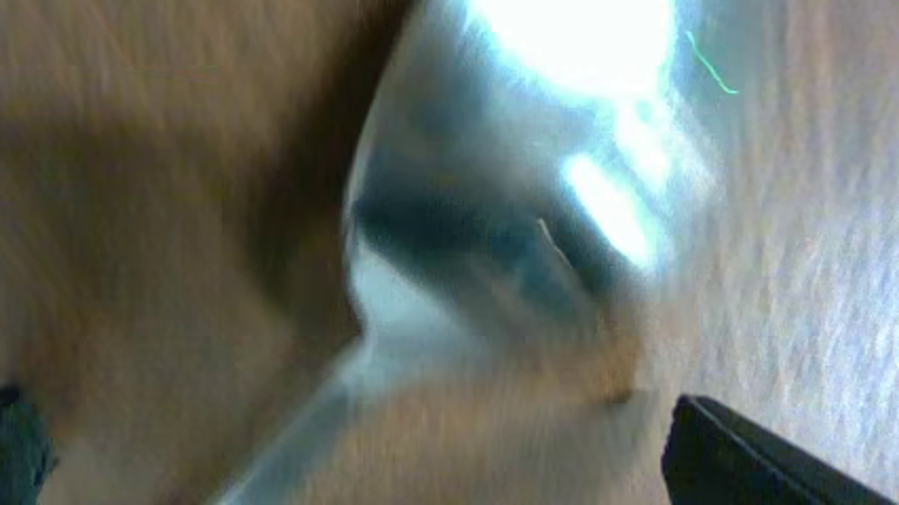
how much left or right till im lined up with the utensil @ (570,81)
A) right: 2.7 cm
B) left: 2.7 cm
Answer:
A)
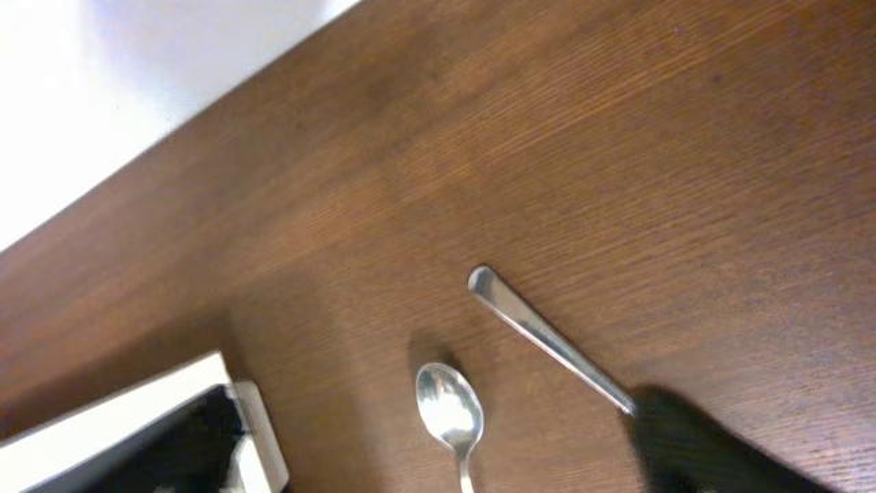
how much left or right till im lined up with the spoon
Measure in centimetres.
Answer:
Right: 1.1 cm.
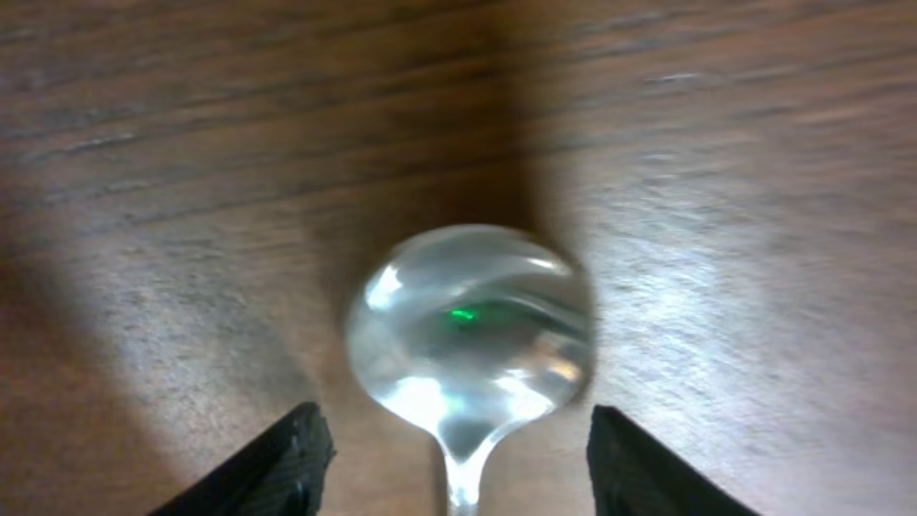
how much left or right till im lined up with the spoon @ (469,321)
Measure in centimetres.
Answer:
Right: 0.3 cm.
